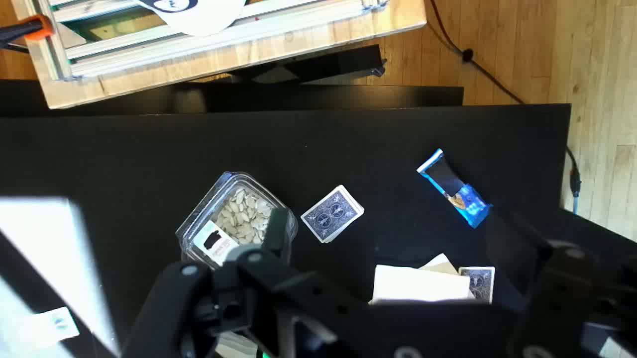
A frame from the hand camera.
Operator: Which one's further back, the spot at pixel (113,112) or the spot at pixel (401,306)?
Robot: The spot at pixel (113,112) is more distant.
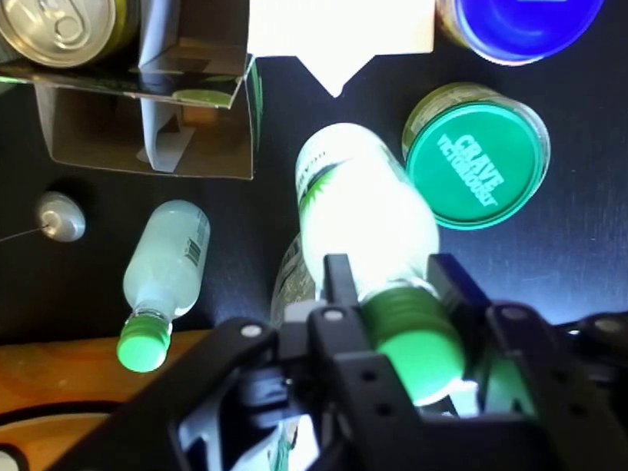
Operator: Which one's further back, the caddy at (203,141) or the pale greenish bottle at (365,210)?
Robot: The caddy is more distant.
